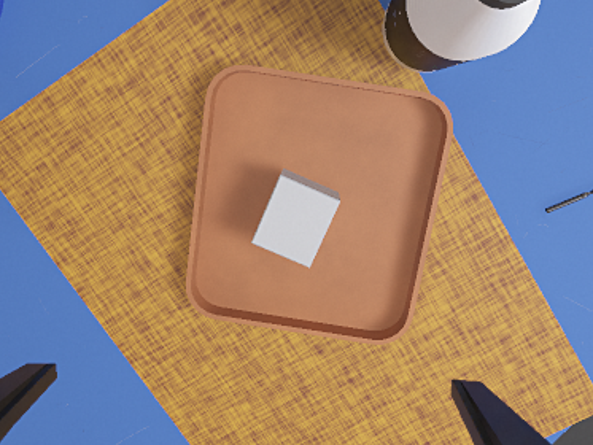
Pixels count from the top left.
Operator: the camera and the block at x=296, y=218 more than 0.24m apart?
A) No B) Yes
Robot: B) Yes
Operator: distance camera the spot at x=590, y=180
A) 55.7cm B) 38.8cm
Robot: B) 38.8cm
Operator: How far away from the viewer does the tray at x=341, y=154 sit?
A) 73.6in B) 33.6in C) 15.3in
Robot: C) 15.3in
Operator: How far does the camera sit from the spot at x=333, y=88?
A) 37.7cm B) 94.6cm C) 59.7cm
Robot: A) 37.7cm
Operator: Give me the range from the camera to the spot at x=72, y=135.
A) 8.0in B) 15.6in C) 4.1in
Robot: B) 15.6in
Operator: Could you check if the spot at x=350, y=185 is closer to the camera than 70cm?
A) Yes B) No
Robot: A) Yes
